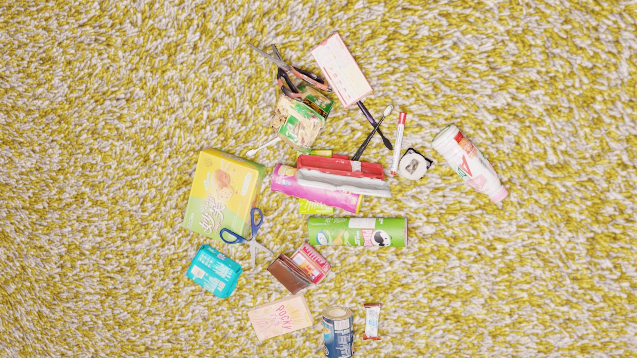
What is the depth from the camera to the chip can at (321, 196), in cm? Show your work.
Edge pixels: (271, 176), (361, 201)
Real size across the view ≈ 21.6 cm
Size in pixels = sqrt((361 - 271)^2 + (201 - 176)^2) = 93 px
Focal length ≈ 460 px
Depth = focal length * real size / size in pixels = 460 * 21.6 / 93 = 106.8 cm
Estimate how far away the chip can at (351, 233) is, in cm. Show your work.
Edge pixels: (307, 231), (407, 231)
Real size across the view ≈ 23.6 cm
Size in pixels = 407 - 307 = 100 px
Depth = focal length * real size / size in pixels = 460 * 23.6 / 100 = 108.6 cm
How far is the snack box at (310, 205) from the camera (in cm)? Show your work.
Edge pixels: (316, 151), (316, 214)
Real size across the view ≈ 15.4 cm
Size in pixels = 214 - 151 = 63 px
Depth = focal length * real size / size in pixels = 460 * 15.4 / 63 = 112.4 cm
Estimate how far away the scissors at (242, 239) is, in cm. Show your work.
Edge pixels: (225, 228), (253, 268)
Real size across the view ≈ 12.1 cm
Size in pixels = sqrt((253 - 225)^2 + (268 - 228)^2) = 49 px
Depth = focal length * real size / size in pixels = 460 * 12.1 / 49 = 113.6 cm
